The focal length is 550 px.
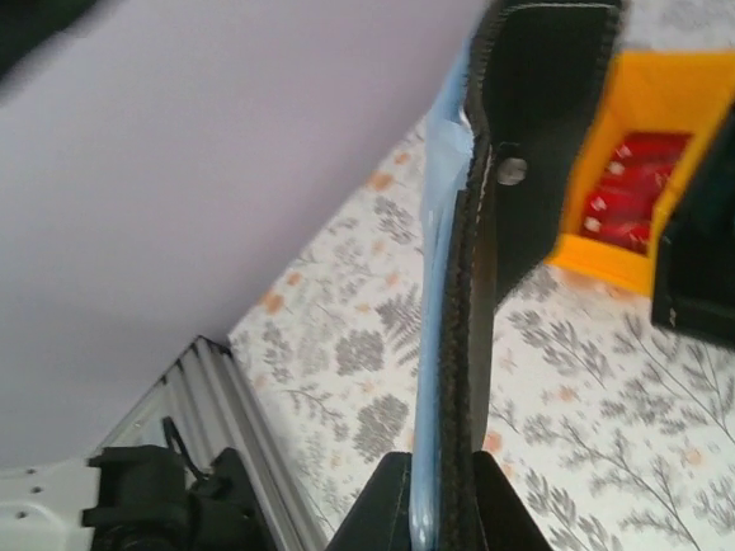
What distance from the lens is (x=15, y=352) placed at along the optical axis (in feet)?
2.206

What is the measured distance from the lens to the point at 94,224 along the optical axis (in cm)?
64.6

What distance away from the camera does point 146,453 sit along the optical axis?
0.461 m

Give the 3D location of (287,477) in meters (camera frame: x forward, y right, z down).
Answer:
(0.532, -0.075, 0.195)

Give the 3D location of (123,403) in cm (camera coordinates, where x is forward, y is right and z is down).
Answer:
(76.1, -32.0, 17.0)

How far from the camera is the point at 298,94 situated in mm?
676

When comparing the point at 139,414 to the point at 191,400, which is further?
the point at 139,414

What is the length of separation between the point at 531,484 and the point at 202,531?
0.277 meters

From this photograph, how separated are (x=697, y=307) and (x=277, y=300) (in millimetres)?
500

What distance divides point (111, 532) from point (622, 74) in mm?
528

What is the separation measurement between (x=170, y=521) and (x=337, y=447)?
0.492 feet

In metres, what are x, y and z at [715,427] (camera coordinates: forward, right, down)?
(0.316, 0.219, 0.096)

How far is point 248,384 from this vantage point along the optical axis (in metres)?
0.650

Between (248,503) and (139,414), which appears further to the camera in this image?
(139,414)

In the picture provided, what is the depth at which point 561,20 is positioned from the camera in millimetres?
123

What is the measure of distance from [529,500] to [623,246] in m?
0.207

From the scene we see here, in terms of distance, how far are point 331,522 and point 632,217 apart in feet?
1.178

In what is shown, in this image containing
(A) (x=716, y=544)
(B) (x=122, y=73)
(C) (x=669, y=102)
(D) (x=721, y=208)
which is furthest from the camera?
(B) (x=122, y=73)

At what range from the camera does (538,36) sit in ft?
0.407

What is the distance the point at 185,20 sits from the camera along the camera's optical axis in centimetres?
59.4

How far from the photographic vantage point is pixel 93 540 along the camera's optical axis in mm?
409

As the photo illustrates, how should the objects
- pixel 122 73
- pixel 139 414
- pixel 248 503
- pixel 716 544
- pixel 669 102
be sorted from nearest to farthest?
pixel 716 544 < pixel 669 102 < pixel 248 503 < pixel 122 73 < pixel 139 414

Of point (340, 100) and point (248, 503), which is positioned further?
point (340, 100)
